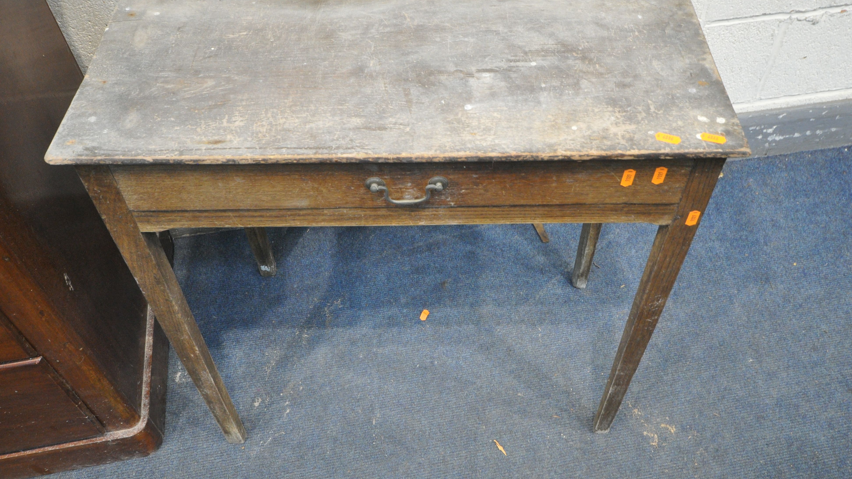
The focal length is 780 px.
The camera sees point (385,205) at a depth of 99.9 centimeters.
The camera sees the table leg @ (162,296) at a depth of 108.5 centimeters.
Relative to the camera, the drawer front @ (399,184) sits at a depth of 97.1 centimeters.
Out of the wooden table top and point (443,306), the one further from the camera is point (443,306).
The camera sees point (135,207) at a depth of 97.4 centimeters.
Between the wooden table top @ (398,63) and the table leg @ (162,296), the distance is 45.7 centimeters.
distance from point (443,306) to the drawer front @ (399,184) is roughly 68.0 centimeters
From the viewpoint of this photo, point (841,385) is 146.8 centimeters away.
